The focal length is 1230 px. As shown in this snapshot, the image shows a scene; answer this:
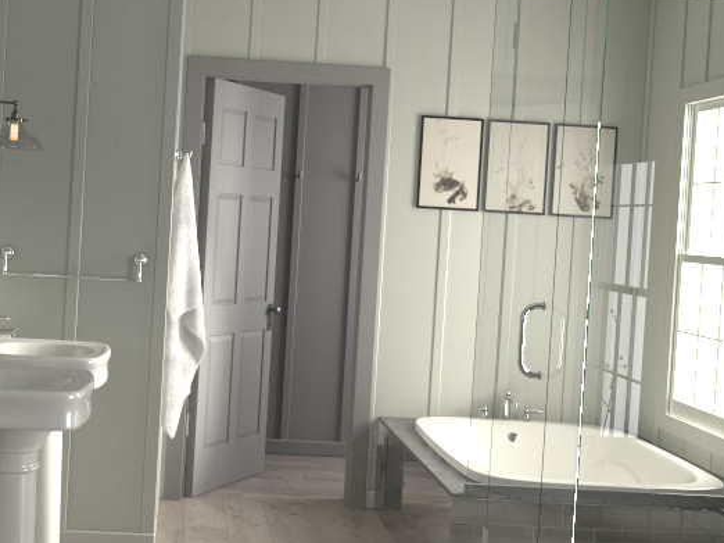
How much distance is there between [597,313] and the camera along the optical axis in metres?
3.33

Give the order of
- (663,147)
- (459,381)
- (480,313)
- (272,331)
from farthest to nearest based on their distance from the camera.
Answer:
(272,331)
(459,381)
(480,313)
(663,147)

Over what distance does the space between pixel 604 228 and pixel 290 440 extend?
440 centimetres

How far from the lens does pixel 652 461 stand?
337cm

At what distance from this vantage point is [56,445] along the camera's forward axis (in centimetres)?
439

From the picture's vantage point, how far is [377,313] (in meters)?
6.16

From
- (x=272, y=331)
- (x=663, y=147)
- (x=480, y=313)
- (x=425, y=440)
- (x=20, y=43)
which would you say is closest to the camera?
(x=663, y=147)

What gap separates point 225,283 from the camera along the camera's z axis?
6.29 metres

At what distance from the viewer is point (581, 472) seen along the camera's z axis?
11.0 feet

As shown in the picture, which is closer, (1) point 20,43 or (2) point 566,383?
(2) point 566,383

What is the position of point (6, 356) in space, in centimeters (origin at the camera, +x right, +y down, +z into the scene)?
(-122, 29, 413)

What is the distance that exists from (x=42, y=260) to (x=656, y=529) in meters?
2.69

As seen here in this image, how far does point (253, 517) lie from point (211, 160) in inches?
68.8

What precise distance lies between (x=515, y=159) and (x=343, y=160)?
3383 millimetres

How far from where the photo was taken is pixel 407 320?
20.3 feet

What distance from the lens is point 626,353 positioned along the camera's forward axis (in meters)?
3.35

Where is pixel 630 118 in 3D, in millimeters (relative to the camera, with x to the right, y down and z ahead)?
(704, -404, 3318)

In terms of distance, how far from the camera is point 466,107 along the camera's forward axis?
619cm

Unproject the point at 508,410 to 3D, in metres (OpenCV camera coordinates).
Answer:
(0.47, 0.45, 4.04)

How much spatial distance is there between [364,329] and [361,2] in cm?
162

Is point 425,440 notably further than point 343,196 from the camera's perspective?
No

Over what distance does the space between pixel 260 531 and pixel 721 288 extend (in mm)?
2857

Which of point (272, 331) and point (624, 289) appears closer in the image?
point (624, 289)
